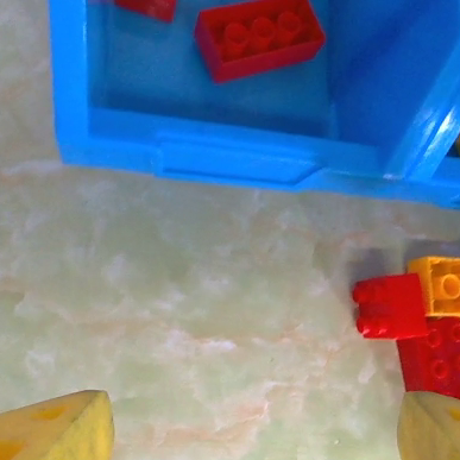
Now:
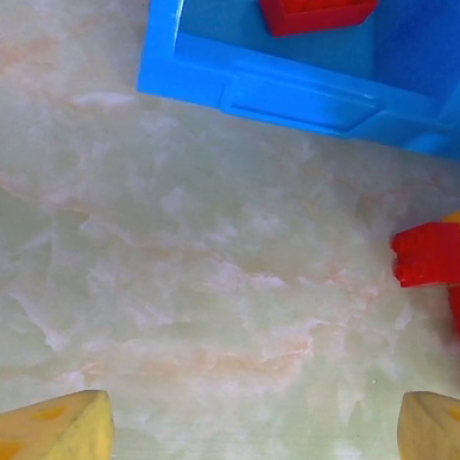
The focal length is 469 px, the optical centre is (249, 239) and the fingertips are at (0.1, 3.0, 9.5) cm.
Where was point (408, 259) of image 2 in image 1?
[369, 310]
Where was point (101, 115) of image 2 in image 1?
[34, 186]
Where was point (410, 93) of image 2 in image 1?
[354, 145]
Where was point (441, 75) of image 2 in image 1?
[387, 124]
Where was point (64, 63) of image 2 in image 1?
out of view
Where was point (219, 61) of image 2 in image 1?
[140, 131]
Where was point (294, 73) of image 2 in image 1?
[224, 137]
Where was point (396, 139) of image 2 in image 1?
[348, 188]
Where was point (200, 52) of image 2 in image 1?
[118, 124]
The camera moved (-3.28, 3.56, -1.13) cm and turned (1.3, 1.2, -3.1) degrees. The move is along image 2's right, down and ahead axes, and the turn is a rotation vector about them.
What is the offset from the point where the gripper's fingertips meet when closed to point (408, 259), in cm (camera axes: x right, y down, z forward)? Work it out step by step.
Match in image 1: (369, 310)
Lens distortion: small
With the camera's turn undone = (369, 310) rotated by (-1.3, -1.2, 3.1) degrees = (355, 327)
Parallax in y = 327 − 259 = 68 px
Pixels from centre = 327 − 239 = 88 px
Depth = (focal length × move down − pixels from centre × move ahead) ÷ parallax = (469 × 3.56 − 88 × (-1.13)) ÷ 68 = (1669.64 − (-99.44)) ÷ 68 = 1769.08 ÷ 68 = 26.0 cm
Right of the camera = (x − centre x) × depth ÷ focal length = (408 − 249) × 26.0 ÷ 469 = 8.8 cm
Down from the camera = (y − centre y) × depth ÷ focal length = (259 − 239) × 26.0 ÷ 469 = 1.1 cm
From the fingertips = (right, down, depth) − fingertips = (8.8, 1.1, 26.0) − (0.1, 3.0, 9.5) = (8.7, -1.9, 16.5) cm
Between the fingers? no
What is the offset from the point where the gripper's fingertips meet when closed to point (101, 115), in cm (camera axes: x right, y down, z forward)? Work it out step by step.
Match in image 1: (34, 186)
Lens distortion: small
With the camera's turn undone = (34, 186) rotated by (-1.3, -1.2, 3.1) degrees = (26, 184)
Parallax in x = 26 − 101 = -75 px
Pixels from centre = 26 − 249 = -223 px
Depth = (focal length × move right − pixels from centre × move ahead) ÷ parallax = (469 × (-3.28) − (-223) × (-1.13)) ÷ (-75) = (-1538.32 − 251.99) ÷ (-75) = -1790.31 ÷ (-75) = 23.9 cm
Right of the camera = (x − centre x) × depth ÷ focal length = (101 − 249) × 23.9 ÷ 469 = -7.5 cm
Down from the camera = (y − centre y) × depth ÷ focal length = (115 − 239) × 23.9 ÷ 469 = -6.3 cm
From the fingertips = (right, down, depth) − fingertips = (-7.5, -6.3, 23.9) − (0.1, 3.0, 9.5) = (-7.6, -9.3, 14.4) cm
Between the fingers? no
